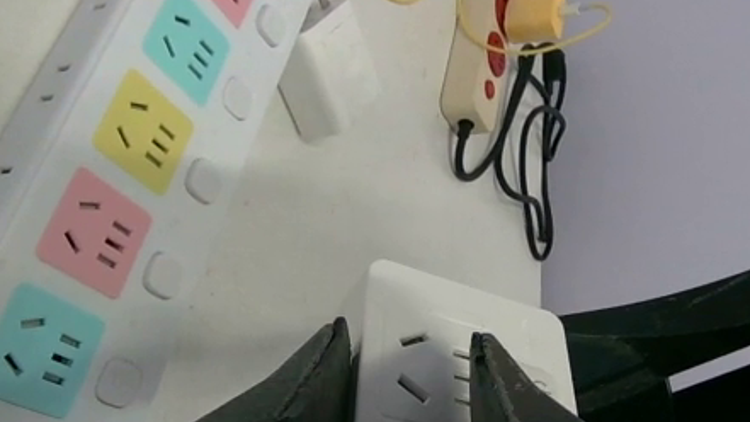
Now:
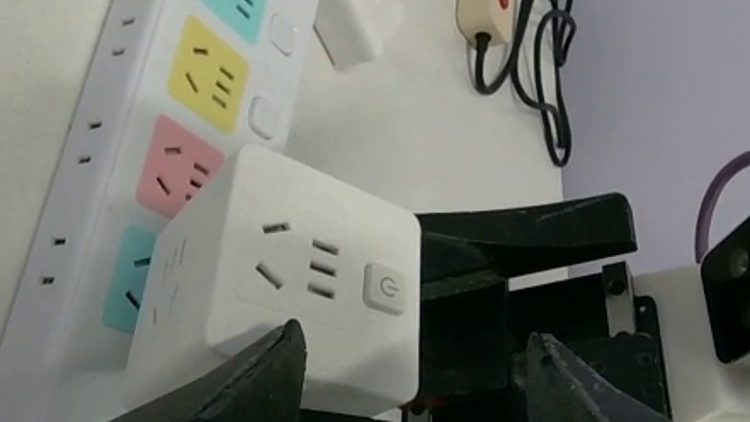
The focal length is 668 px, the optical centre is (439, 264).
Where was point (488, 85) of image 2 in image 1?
[468, 172]
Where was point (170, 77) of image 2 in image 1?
[99, 129]
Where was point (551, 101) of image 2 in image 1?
[535, 194]
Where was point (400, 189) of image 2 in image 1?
[360, 269]
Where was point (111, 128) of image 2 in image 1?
[20, 175]
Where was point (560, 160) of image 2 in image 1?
[540, 254]
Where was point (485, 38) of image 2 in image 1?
[468, 125]
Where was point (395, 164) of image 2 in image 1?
[357, 242]
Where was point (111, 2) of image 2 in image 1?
[53, 47]
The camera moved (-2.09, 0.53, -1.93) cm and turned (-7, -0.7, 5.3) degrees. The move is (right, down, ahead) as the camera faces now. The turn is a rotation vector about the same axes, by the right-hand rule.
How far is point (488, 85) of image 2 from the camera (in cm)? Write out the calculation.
Same point in image 1: (468, 172)
Lens distortion: small
Without the rotation = (468, 172) rotated by (7, 0.7, -5.3) degrees = (464, 84)
Disparity in x = 464 - 488 = -24 px
Pixels from centre = 464 - 439 = 25 px
Depth = (focal length × move right - pixels from centre × move ahead) / disparity = (668 × (-2.09) - 25 × (-1.93)) / (-24) = (-1396.12 - (-48.25)) / (-24) = -1347.87 / (-24) = 56.2 cm
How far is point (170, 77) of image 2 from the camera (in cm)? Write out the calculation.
Same point in image 1: (99, 129)
Lens distortion: small
Without the rotation = (99, 129) rotated by (7, 0.7, -5.3) degrees = (84, 76)
Disparity in x = 84 - 170 = -86 px
Pixels from centre = 84 - 439 = -355 px
Depth = (focal length × move right - pixels from centre × move ahead) / disparity = (668 × (-2.09) - (-355) × (-1.93)) / (-86) = (-1396.12 - 685.15) / (-86) = -2081.27 / (-86) = 24.2 cm
